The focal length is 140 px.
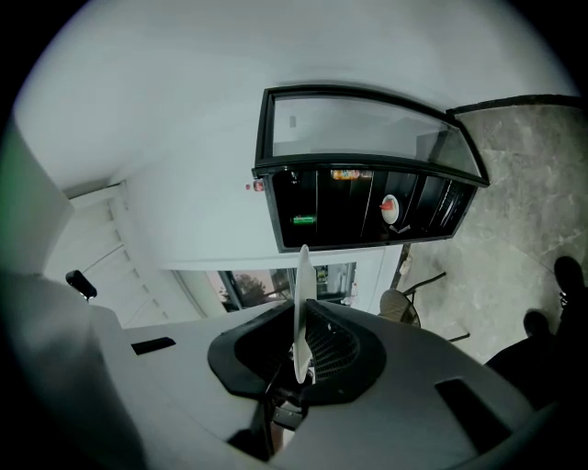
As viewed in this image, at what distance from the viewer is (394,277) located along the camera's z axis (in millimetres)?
1123

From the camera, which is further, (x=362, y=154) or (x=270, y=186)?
(x=270, y=186)

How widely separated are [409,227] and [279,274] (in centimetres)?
125.7

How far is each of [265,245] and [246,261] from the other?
23.0cm

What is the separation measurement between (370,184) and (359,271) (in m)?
0.91

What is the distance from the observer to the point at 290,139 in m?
0.37

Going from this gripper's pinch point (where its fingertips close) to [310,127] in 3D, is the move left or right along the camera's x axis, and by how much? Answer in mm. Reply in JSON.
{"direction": "right", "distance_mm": 37}

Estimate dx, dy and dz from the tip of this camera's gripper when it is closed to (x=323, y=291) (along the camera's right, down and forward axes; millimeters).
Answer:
(296, 660, 1536)

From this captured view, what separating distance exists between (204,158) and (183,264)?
0.99 meters

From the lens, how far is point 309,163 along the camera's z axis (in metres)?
0.33

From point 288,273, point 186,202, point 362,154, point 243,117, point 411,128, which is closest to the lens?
point 362,154

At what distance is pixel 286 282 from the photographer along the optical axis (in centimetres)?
151.6

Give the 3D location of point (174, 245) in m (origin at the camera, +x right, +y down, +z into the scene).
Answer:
(-1.114, 0.100, 0.973)

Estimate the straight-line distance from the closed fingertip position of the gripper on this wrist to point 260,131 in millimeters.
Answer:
437

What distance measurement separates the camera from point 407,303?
574mm

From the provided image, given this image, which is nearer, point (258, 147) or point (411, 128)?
point (258, 147)

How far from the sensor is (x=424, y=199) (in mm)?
589

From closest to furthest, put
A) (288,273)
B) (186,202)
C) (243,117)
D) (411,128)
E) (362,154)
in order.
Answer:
(362,154)
(411,128)
(243,117)
(186,202)
(288,273)

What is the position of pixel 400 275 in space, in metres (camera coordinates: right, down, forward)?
(0.935, 0.392, 1.115)

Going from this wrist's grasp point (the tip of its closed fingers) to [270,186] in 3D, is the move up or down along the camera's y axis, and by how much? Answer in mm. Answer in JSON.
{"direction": "up", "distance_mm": 203}

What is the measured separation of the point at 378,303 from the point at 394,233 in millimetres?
1038

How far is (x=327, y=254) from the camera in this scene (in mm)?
1007

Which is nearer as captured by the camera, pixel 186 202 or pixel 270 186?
pixel 270 186

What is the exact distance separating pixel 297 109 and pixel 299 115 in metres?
0.03

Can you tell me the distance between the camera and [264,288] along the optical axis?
5.131 ft

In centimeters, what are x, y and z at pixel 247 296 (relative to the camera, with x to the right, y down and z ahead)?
(-67.3, 78.8, 161.8)

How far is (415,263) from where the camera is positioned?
93.6cm
